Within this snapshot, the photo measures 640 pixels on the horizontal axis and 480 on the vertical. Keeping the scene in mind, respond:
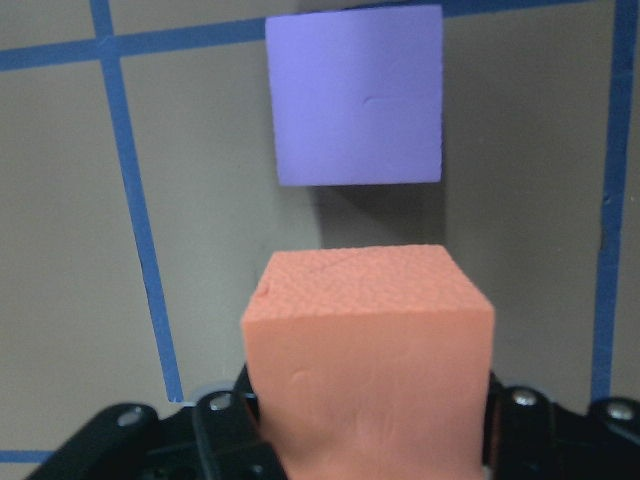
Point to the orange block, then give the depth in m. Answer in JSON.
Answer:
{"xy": [370, 349], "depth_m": 0.114}

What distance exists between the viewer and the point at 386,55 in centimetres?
15.9

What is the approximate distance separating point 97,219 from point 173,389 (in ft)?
0.35

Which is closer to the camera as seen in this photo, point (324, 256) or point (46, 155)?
point (324, 256)

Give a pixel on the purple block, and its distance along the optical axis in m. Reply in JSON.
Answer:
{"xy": [358, 95], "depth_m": 0.163}

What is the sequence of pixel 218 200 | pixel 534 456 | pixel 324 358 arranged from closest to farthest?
pixel 534 456 → pixel 324 358 → pixel 218 200

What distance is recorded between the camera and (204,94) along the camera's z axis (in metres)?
0.23

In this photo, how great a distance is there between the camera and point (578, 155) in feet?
0.72

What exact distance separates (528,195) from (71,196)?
0.24 m

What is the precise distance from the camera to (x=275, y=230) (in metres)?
0.24

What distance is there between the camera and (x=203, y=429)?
0.318 ft

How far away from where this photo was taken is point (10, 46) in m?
0.23

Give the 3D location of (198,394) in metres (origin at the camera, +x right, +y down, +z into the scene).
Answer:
(-0.076, 0.091, 0.274)

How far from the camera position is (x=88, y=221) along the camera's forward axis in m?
0.25

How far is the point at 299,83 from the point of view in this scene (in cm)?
16.4

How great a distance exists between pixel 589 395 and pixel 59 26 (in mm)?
332

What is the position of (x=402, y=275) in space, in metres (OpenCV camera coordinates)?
(0.021, 0.011, 0.134)

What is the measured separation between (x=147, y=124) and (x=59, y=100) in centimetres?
4.7

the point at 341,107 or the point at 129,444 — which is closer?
the point at 129,444
